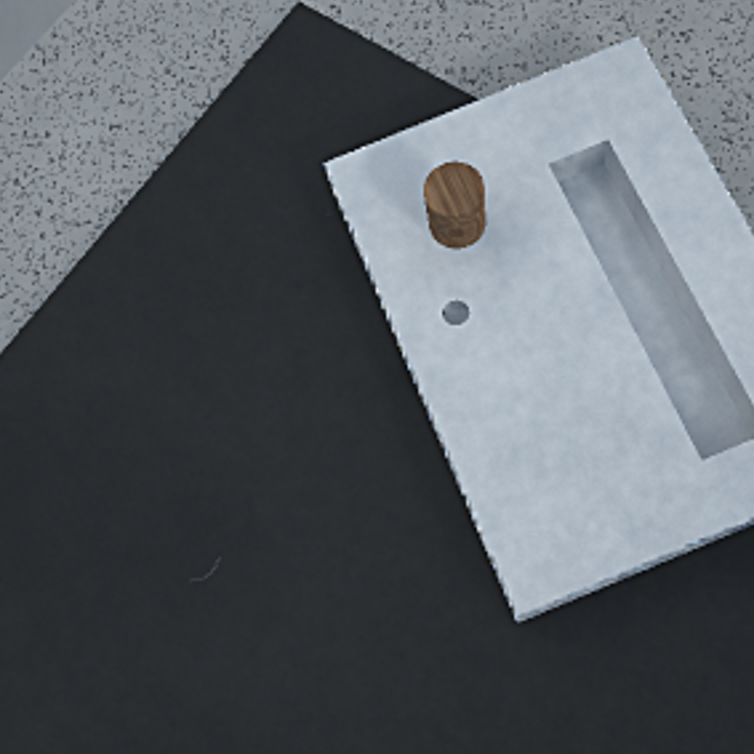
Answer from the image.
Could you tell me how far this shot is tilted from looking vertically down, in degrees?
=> 22 deg
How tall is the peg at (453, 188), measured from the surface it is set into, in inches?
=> 0.6 inches
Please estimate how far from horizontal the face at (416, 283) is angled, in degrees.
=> 0 deg
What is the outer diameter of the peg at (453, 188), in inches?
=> 0.6 inches
